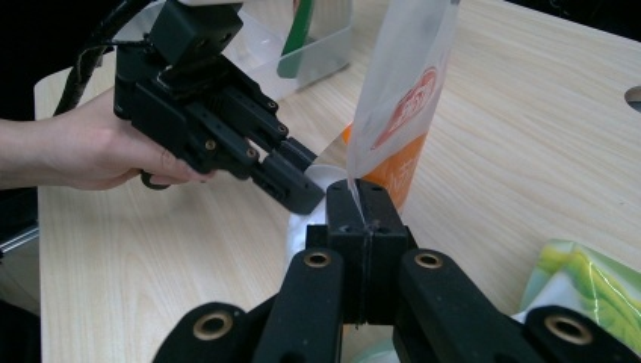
Give me the range from the camera to the spot at pixel (458, 192).
Answer: 0.258m.
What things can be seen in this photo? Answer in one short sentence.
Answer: There are two black grippers, a person's hand, a clear plastic bin with a green item in it, a white and orange bag, a white object behind the bag, and part of a green and yellow packet.
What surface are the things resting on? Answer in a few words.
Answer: A light wood-grain table.
Could you tell me how far apart the spot at pixel (254, 58) and the box at (318, 52) really are?
Answer: 0.121m.
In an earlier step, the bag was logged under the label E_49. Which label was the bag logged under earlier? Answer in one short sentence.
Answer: The bag was logged under the label E_49.
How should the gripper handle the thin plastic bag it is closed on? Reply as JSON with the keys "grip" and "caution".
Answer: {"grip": "pinch the edge gently but firmly", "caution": "move slowly so the thin plastic does not tear or slip"}
What distance separates the box at (318, 52) from the camera?
Answer: 0.348m.
Distance of the spot at pixel (210, 285) from the lens?
Answer: 0.238m.
